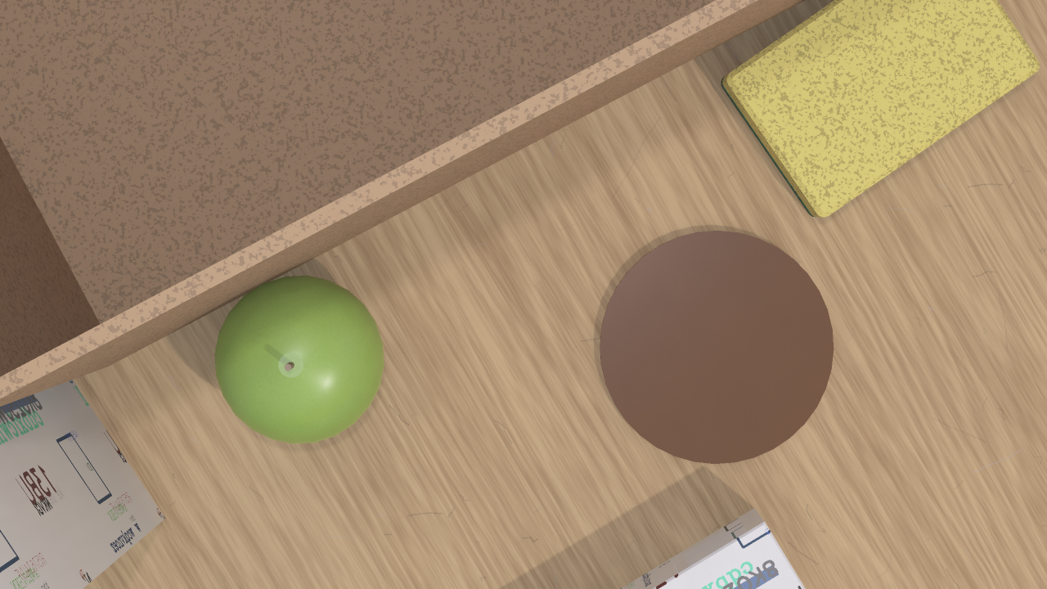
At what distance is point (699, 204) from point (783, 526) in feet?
0.428

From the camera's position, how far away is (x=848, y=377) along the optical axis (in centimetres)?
79.8

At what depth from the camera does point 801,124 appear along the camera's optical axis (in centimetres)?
76.8

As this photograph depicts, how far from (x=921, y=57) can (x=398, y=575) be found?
0.284 metres

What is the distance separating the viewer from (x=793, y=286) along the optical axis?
0.792 m

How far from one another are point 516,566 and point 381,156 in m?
0.169

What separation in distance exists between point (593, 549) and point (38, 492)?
231 millimetres

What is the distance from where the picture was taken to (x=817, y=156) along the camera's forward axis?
76.8cm

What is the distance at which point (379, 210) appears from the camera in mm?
657

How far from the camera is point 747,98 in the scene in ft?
2.517

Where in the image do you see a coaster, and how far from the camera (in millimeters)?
(716, 347), 793 millimeters

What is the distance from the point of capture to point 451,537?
80.1cm

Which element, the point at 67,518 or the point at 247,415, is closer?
the point at 67,518

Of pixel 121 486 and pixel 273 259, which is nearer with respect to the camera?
pixel 273 259

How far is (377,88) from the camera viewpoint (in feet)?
2.593

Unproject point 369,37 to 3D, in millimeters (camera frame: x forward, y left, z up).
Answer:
(790, 60, 100)

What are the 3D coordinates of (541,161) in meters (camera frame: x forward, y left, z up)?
(0.794, -0.007, 0.052)
